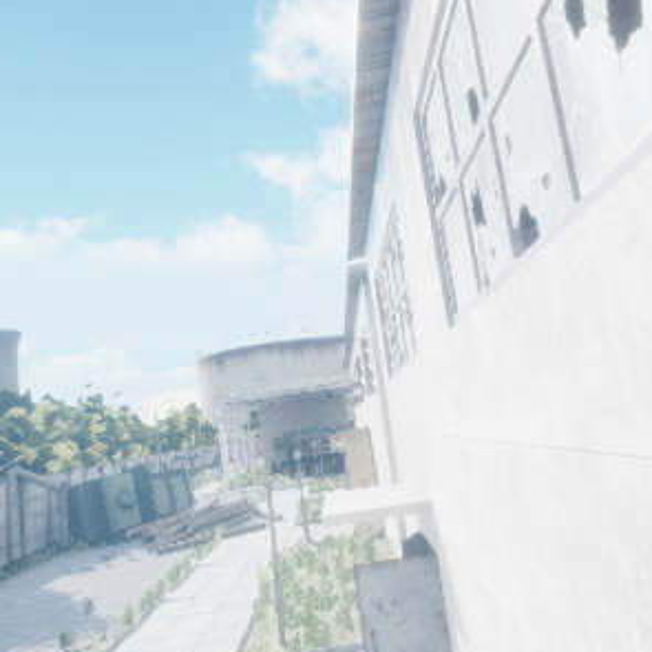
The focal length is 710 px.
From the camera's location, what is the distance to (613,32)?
801 cm

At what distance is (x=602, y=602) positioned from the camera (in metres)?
3.28

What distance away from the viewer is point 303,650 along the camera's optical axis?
13891 mm

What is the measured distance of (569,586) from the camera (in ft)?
12.4

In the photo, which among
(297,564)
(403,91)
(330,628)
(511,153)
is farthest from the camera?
(297,564)

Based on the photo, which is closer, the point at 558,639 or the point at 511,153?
the point at 558,639

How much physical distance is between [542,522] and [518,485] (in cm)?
47

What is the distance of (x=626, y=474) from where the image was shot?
2757 millimetres

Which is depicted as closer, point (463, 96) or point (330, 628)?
point (463, 96)

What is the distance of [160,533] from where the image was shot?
33.3 meters

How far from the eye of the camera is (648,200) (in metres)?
2.21

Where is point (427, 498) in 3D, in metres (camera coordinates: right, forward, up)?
(1.44, 9.95, -2.35)

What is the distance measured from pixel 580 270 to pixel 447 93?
2.97m

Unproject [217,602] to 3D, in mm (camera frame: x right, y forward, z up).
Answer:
(-2844, 19636, -7305)

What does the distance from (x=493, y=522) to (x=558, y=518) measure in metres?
1.84

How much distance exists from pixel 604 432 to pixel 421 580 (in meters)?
7.71

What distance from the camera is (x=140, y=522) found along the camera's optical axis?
122 ft

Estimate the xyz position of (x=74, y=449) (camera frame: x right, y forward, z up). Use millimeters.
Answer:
(-15584, 45419, -7513)

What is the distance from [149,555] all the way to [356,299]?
1552 cm

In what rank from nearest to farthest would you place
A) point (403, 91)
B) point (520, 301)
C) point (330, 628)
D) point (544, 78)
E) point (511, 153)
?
point (544, 78) → point (520, 301) → point (403, 91) → point (511, 153) → point (330, 628)

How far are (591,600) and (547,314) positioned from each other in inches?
54.2

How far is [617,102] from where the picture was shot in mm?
9931

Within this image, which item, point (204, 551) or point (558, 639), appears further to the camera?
point (204, 551)
